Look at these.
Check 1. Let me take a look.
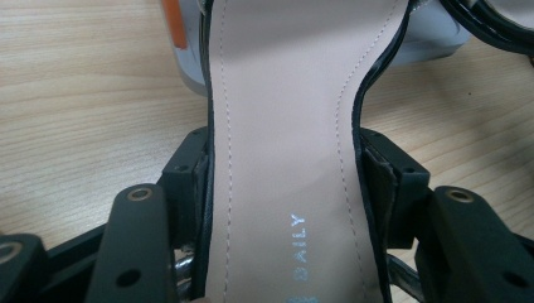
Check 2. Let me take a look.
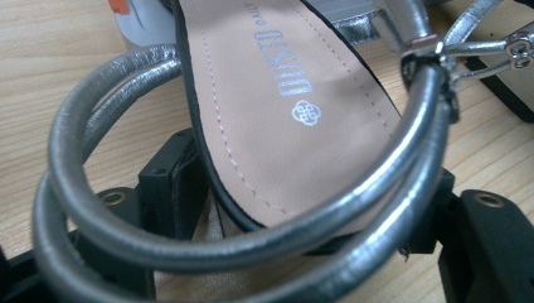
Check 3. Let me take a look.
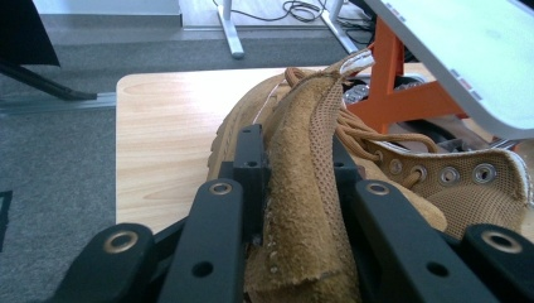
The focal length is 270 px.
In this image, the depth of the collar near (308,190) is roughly 8 centimeters.
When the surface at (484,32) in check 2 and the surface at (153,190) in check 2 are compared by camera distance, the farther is the surface at (484,32) in check 2.
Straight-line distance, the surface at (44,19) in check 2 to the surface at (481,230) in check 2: 20 centimeters.
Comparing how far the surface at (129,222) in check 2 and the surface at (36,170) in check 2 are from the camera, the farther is the surface at (36,170) in check 2.
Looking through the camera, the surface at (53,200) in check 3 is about 86 centimeters away.
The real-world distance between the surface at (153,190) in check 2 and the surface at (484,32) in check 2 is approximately 23 centimeters.
